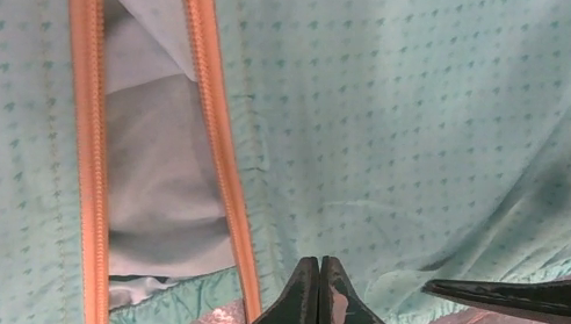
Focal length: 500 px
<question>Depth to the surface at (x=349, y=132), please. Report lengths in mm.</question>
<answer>Maybe 163 mm.</answer>
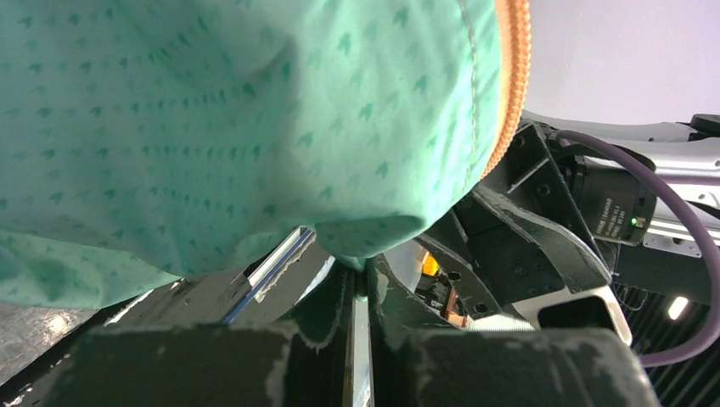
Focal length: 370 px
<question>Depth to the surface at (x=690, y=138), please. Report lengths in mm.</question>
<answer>Maybe 404 mm.</answer>
